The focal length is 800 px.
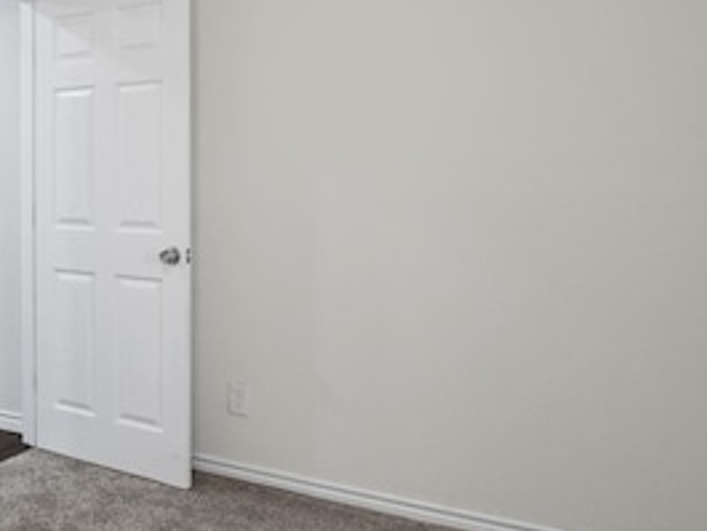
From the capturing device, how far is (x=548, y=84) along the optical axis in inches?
113

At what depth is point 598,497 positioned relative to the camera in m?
2.96

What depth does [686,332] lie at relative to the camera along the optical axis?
281 cm

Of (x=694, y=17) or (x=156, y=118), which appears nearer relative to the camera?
(x=694, y=17)

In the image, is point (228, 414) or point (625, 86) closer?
point (625, 86)

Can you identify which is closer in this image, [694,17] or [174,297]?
[694,17]

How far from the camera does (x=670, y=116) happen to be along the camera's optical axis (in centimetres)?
275

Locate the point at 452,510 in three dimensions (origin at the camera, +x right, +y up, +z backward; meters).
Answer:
(0.31, -0.86, -3.12)

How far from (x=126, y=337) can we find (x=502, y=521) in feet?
5.10

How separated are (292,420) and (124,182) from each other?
1.19m

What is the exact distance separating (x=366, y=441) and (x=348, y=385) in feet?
0.70

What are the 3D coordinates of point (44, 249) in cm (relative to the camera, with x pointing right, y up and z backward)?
(-140, 6, -344)

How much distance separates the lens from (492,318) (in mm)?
2995

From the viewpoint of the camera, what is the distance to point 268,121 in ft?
10.6

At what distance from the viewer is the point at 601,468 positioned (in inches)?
116

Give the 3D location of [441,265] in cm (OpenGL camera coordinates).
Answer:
(29, 1, -303)

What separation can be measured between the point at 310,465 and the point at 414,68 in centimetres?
159

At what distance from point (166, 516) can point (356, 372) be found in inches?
34.9

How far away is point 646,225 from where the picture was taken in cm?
281

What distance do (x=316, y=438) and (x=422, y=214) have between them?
983 millimetres

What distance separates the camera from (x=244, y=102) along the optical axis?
3242 mm
